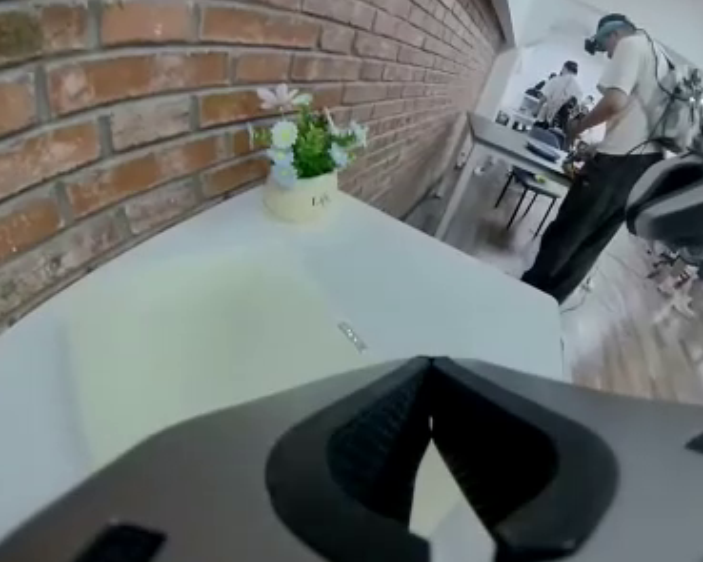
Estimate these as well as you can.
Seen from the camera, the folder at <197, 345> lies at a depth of 0.31 m.
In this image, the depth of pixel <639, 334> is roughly 1.44 m.
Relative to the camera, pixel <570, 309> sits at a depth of 1.56 m.
